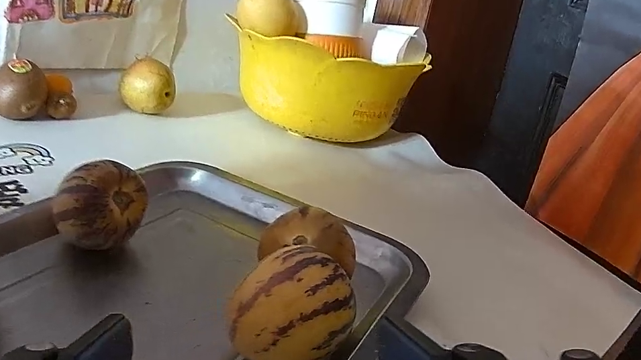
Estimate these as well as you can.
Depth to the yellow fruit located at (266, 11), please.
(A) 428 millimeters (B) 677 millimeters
A
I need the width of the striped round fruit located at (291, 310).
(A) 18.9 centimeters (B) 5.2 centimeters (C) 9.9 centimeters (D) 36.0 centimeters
B
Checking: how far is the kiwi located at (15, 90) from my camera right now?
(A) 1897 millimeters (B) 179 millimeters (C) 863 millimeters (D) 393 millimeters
D
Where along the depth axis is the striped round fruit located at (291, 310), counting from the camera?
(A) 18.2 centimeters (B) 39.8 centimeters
A
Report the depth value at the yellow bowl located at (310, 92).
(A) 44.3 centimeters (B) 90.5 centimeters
A
